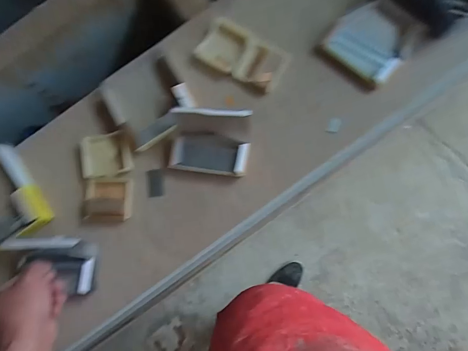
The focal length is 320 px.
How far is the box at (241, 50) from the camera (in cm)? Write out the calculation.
Edge pixels: (205, 35), (281, 77)
Physical span ≈ 14.8 cm
Span in pixels = √((281 - 205)² + (77 - 35)²) = 87 px
Depth = focal length × physical span / span in pixels = 320 × 14.8 / 87 = 54.4 cm
